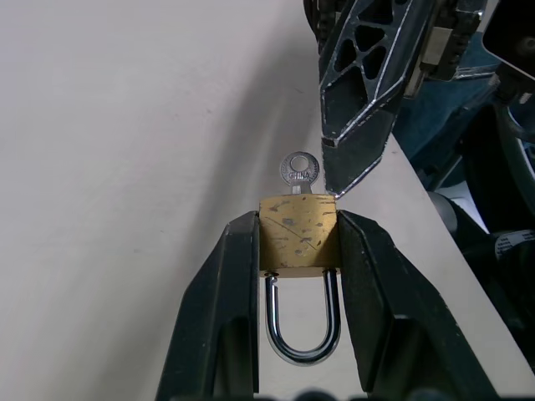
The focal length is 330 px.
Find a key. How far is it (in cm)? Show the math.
Location: (299, 166)
Edges: (281, 172), (318, 172)
Size in the image = 318 - 281 = 37 px
True size ≈ 1.3 cm
Distance = focal length * true size / size in the image = 330 * 1.3 / 37 = 11.6 cm
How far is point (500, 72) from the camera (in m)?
0.147
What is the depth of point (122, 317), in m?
0.155
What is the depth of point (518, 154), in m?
0.436
